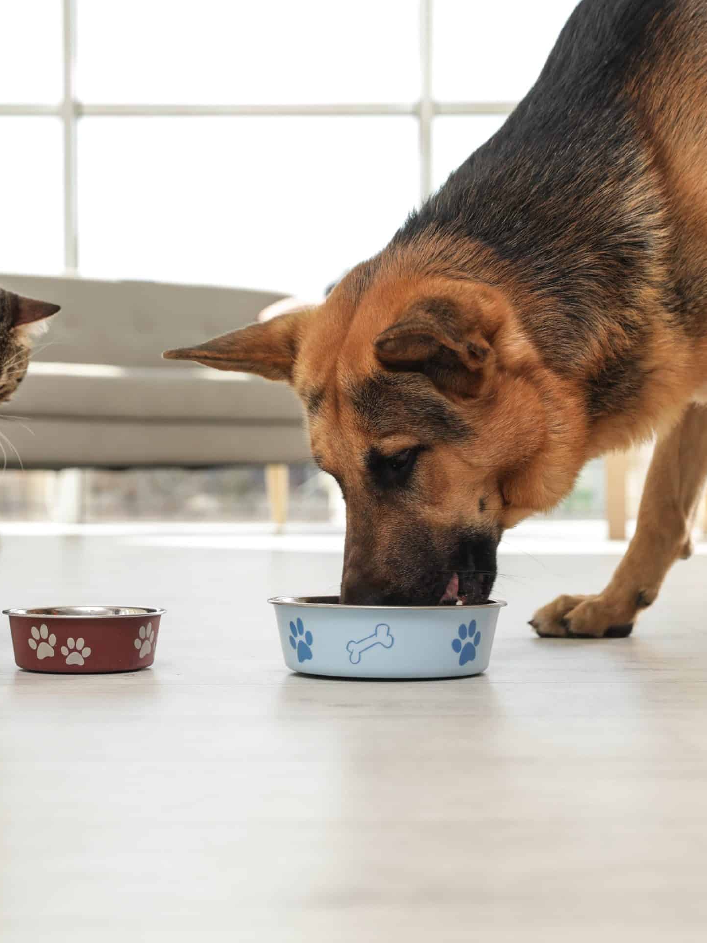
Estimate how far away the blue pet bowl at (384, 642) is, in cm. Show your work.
Opposite edges: (280, 636), (492, 642)
Physical span: about 27.3 cm
Apparent span = sqrt((492 - 280)^2 + (642 - 636)^2) = 212 px
Focal length: about 1250 px
Depth = focal length * physical span / apparent span = 1250 * 27.3 / 212 = 161.0 cm
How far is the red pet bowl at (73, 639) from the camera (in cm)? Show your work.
Opposite edges: (12, 639), (156, 639)
Physical span: about 19.8 cm
Apparent span = 156 - 12 = 144 px
Depth = focal length * physical span / apparent span = 1250 * 19.8 / 144 = 171.9 cm
